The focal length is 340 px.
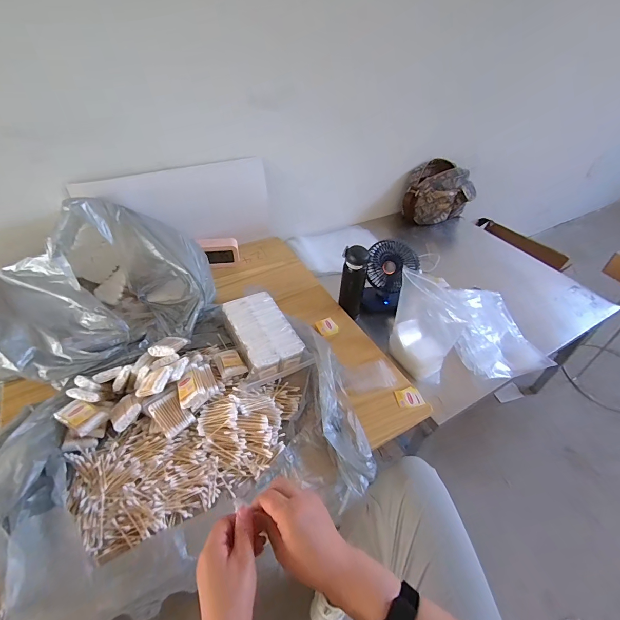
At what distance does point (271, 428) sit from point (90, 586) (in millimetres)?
329

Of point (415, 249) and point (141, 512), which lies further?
point (415, 249)

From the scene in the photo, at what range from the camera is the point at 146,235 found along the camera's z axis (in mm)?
804

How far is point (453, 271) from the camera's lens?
158.4 centimetres

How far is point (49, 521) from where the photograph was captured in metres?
0.499

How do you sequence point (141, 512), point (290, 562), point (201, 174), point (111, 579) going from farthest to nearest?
1. point (201, 174)
2. point (141, 512)
3. point (111, 579)
4. point (290, 562)

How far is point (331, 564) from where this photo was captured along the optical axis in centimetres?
36.0

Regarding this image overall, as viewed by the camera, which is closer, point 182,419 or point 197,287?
point 182,419

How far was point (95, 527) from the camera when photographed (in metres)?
0.532

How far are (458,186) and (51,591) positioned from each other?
61.35 inches

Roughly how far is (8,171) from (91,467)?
71.0 centimetres

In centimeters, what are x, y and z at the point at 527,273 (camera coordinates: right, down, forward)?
(83.7, -14.1, 129.7)

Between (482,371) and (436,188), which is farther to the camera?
(436,188)

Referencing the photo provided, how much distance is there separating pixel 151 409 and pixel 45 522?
205 mm

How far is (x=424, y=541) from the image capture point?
54.9 centimetres

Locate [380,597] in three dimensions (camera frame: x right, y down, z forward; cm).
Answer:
(7.2, 29.5, 34.6)

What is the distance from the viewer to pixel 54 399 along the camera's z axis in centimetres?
64.9

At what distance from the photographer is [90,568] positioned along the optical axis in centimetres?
48.2

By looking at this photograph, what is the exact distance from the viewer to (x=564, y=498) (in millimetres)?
1182

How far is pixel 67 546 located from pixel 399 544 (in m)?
0.501

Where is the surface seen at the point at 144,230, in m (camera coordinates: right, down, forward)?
(-0.398, -0.192, 0.811)

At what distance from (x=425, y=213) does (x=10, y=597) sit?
1.499 m

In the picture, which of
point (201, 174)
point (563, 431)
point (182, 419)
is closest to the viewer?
point (182, 419)
